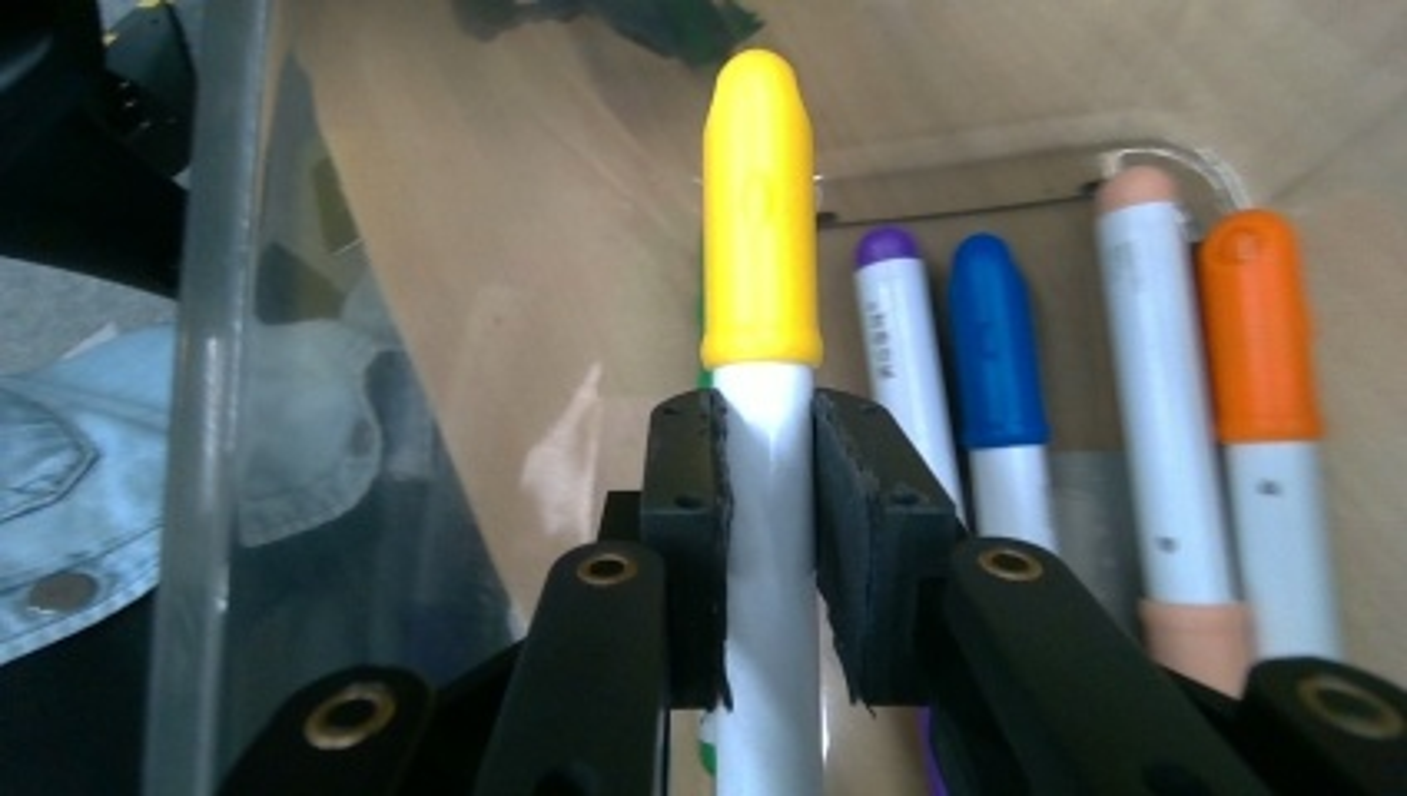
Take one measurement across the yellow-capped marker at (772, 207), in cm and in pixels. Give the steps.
Actual size ~ 1.7 cm
Opposite edges: (705, 207), (814, 207)
Apparent size = 814 - 705 = 109 px
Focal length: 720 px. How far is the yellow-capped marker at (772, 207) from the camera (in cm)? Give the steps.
Depth = focal length * actual size / apparent size = 720 * 1.7 / 109 = 11.2 cm
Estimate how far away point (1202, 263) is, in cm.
14.8
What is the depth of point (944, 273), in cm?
17.6
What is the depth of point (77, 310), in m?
1.114
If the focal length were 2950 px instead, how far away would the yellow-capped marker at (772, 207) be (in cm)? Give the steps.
Depth = focal length * actual size / apparent size = 2950 * 1.7 / 109 = 46.0 cm
